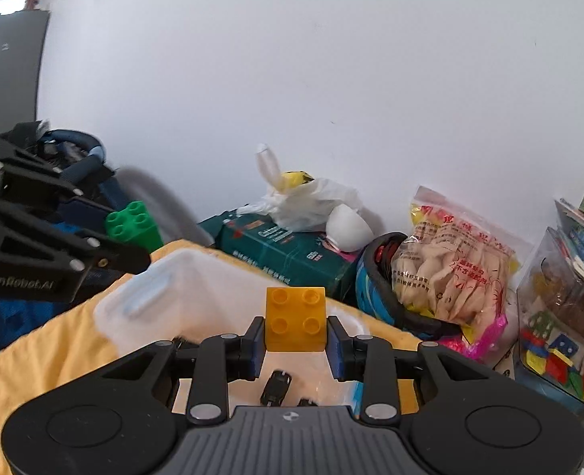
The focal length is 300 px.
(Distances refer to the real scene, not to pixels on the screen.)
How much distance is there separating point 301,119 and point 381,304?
0.436 metres

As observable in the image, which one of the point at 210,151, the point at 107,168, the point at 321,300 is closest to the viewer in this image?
the point at 321,300

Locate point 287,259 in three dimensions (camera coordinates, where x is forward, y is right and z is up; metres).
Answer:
(0.536, -0.008, -0.039)

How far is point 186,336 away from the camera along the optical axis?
422mm

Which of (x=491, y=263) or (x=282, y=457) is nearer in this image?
(x=282, y=457)

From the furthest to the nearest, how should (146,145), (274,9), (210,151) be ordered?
1. (146,145)
2. (210,151)
3. (274,9)

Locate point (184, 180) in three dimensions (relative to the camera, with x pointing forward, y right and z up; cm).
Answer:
(88.4, -33.5, 18.2)

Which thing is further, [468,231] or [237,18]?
[237,18]

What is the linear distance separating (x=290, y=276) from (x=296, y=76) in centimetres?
44.1

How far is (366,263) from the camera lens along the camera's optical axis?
1.651ft

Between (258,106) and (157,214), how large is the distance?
575 millimetres

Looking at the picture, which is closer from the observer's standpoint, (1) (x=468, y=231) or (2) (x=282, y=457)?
(2) (x=282, y=457)

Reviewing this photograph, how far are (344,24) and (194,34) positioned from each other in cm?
44.6

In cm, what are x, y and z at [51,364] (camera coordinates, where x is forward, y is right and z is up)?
(27.5, -32.4, -16.2)

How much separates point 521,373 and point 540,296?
0.482 ft

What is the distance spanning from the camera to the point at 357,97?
56.4 centimetres

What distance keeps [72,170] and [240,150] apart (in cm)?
42.1

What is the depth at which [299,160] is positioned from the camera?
681 millimetres

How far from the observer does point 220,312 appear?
0.405m

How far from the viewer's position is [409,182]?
57.2 centimetres

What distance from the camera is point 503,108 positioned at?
0.423m

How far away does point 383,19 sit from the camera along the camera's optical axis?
0.472 m

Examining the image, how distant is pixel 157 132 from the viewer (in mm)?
874
